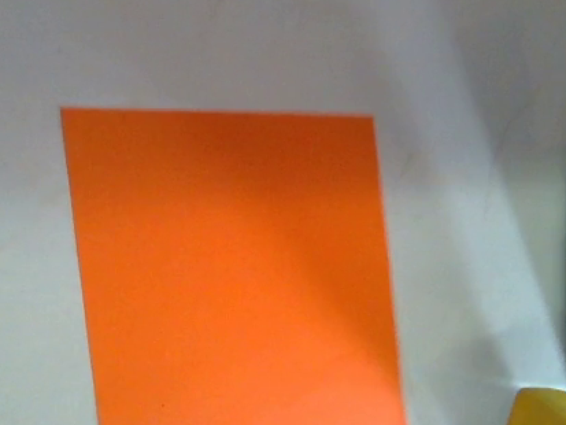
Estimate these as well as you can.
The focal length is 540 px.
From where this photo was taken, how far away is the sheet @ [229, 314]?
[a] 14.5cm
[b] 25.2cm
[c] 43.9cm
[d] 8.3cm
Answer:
b
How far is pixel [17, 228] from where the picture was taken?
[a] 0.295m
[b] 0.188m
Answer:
b
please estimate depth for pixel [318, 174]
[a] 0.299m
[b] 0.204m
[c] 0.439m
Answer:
a
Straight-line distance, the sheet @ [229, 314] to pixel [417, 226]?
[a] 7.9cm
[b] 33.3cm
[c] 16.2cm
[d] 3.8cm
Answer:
c
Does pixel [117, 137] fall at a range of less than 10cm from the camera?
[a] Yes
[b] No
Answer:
b
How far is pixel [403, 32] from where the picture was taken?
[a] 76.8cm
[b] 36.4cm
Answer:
b
